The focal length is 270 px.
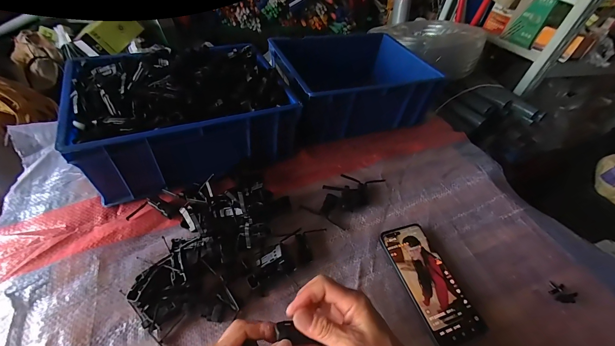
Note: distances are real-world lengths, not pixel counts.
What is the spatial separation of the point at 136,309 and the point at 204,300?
0.081 meters

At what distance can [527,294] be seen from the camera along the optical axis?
1.306 feet

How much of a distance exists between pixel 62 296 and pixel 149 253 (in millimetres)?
100

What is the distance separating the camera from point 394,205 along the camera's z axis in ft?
1.586

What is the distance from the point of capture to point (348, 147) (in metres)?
0.579

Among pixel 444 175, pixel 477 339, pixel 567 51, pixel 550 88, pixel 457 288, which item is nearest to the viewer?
pixel 477 339

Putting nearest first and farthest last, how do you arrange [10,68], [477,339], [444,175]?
[477,339], [444,175], [10,68]

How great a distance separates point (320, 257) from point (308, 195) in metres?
0.114

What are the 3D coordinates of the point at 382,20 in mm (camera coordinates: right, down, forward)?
(490, -1001, 1758)

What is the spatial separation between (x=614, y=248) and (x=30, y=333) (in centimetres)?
143.8

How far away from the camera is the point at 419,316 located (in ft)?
1.162

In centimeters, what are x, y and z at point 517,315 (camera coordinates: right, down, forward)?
(29.7, 20.1, 37.8)

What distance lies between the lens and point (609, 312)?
1.245 feet

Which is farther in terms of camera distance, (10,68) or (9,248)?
(10,68)

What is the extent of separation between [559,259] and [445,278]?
8.83 inches

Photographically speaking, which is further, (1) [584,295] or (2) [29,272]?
(1) [584,295]

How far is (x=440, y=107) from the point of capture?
77.4 cm

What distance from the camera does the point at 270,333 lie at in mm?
258

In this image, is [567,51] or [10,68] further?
[10,68]

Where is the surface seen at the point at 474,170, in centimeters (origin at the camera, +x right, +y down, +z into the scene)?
(35.5, -0.6, 57.2)

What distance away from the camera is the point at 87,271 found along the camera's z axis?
13.79 inches

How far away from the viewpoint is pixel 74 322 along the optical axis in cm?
31.1

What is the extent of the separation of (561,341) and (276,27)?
67.75 inches
